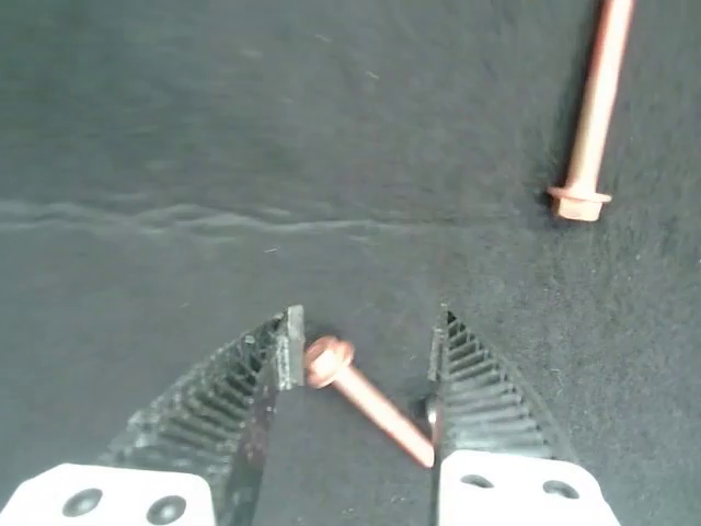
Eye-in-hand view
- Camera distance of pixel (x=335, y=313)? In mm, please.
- 183 mm
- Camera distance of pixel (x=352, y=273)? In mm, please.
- 179 mm
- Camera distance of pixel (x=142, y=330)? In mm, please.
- 185 mm
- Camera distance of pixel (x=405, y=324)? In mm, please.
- 184 mm
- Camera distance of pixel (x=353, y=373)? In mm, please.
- 182 mm
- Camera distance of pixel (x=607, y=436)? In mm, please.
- 199 mm
